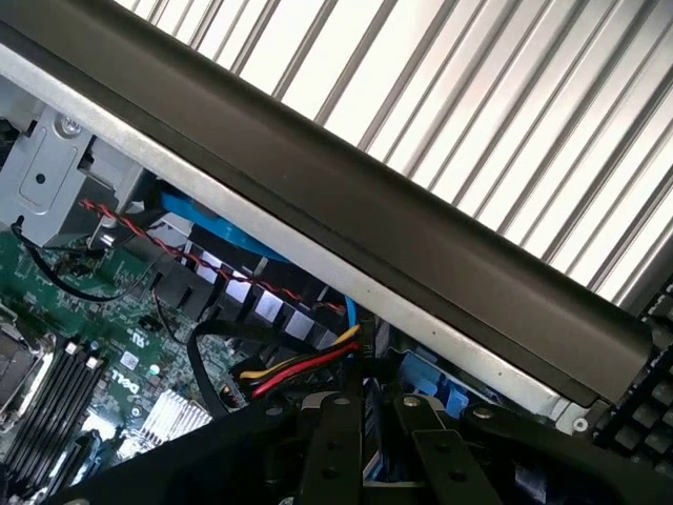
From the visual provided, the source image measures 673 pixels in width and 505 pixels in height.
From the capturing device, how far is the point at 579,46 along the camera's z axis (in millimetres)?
308

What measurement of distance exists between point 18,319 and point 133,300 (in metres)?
0.096

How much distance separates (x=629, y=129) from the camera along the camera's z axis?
305 mm

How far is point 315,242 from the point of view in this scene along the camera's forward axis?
0.510 feet

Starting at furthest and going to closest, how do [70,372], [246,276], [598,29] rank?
[70,372] > [598,29] > [246,276]

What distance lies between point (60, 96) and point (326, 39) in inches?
8.62

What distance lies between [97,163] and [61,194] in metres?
0.028

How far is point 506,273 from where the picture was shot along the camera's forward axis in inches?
5.86

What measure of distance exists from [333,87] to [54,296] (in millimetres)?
287

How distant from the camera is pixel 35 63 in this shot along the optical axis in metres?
0.164

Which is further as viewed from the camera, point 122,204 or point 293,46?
point 293,46

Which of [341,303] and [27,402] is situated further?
[27,402]

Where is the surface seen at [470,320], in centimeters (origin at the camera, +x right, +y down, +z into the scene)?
(4.9, 2.3, 15.0)

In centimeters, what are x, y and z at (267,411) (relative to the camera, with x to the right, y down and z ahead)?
(-1.7, 3.7, 10.0)

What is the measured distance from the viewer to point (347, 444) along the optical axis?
0.084 m

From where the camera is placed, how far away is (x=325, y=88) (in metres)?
0.326

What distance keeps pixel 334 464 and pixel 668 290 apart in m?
0.305

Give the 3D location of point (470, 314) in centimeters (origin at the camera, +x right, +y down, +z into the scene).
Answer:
(4.8, 2.0, 14.9)

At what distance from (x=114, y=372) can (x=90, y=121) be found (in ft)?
0.813

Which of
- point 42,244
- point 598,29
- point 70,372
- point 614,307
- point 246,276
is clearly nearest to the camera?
point 614,307

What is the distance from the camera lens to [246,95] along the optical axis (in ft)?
0.516

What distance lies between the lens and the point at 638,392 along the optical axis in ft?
0.914

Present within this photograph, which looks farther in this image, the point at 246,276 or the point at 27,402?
the point at 27,402
